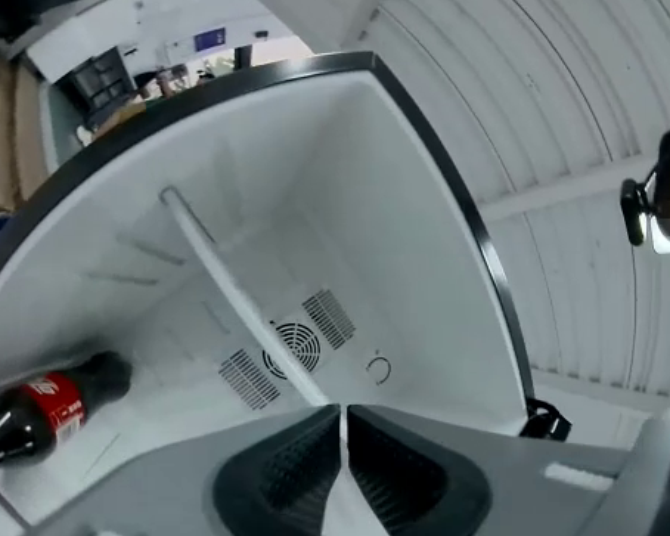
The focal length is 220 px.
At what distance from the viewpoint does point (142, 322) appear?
9.26 inches

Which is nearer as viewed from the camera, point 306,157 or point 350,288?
point 306,157

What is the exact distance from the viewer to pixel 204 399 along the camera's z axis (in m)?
0.25

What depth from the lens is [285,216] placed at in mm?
314

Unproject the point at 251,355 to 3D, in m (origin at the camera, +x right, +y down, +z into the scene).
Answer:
(-0.115, 0.116, 0.278)

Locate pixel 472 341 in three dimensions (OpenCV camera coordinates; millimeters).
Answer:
(140, 72, 194)

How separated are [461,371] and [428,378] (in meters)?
0.08

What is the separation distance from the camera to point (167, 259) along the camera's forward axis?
0.20 metres

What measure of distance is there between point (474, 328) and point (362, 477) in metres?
0.17

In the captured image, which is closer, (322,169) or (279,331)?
(322,169)

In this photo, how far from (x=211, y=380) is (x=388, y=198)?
1.011 feet

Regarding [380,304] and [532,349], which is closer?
[380,304]

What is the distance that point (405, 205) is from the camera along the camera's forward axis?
0.583 feet

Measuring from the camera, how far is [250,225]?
28.4 cm

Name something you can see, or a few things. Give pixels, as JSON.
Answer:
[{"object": "cola bottle", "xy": [34, 412]}, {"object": "shelf", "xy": [245, 299]}]

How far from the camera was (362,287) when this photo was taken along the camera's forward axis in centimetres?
32.6

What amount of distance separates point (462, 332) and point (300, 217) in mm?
257

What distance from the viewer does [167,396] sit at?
233mm
